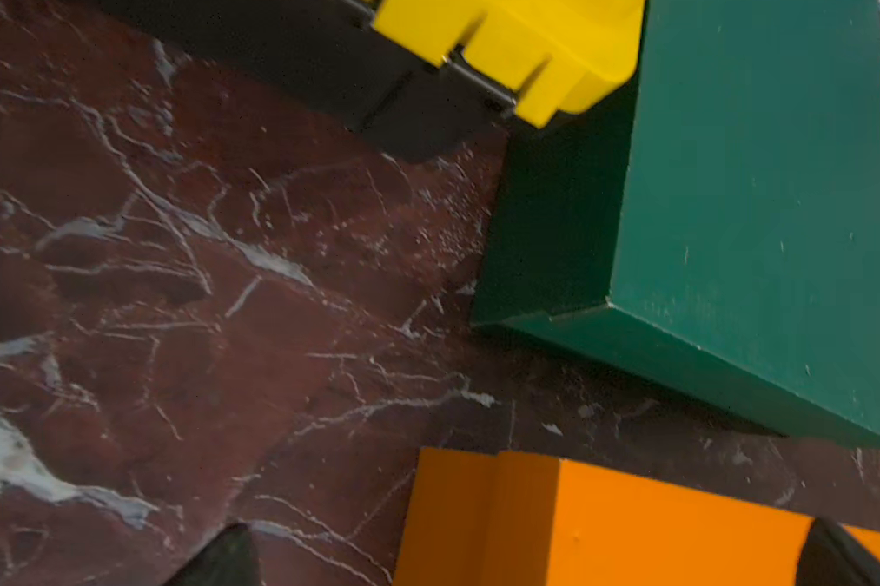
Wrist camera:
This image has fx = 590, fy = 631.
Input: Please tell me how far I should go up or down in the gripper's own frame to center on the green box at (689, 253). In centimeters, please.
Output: down 4.8 centimeters
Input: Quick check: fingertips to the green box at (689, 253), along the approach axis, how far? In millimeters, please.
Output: 167 millimeters
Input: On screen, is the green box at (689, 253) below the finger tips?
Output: no
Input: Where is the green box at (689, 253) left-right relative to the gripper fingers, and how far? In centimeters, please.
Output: right 7.3 centimeters
